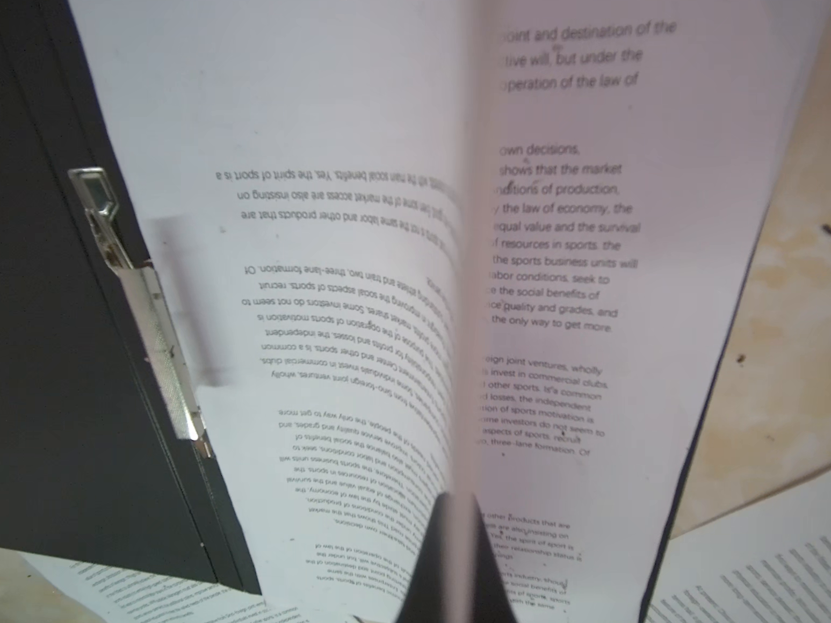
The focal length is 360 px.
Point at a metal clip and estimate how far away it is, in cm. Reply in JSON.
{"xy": [139, 277], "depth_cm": 13.1}
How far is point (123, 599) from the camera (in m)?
0.262
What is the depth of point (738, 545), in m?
0.164
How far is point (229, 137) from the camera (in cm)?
12.5
